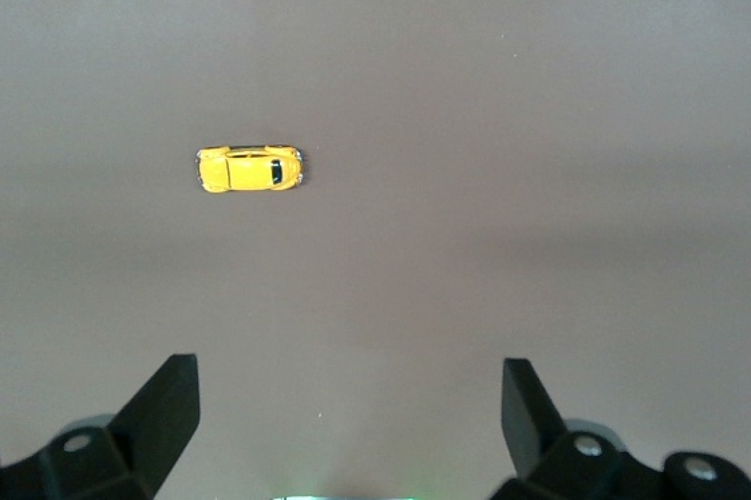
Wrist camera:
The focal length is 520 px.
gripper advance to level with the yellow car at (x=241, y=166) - 362 mm.
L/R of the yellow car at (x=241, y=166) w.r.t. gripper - Left.
